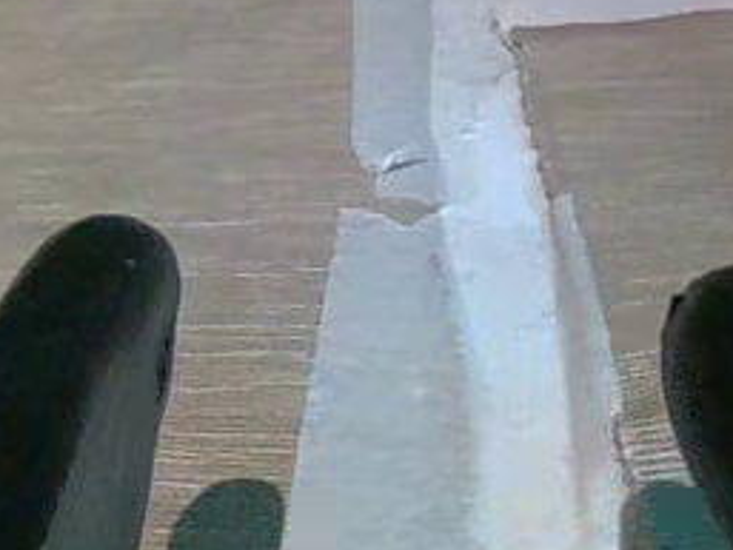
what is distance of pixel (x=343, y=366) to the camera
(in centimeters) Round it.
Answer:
17
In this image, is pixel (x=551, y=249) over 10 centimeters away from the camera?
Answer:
yes
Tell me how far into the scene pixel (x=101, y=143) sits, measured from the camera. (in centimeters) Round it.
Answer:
25
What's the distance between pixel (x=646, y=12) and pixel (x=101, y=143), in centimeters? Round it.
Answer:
15
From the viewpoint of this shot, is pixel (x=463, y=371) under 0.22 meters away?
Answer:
yes
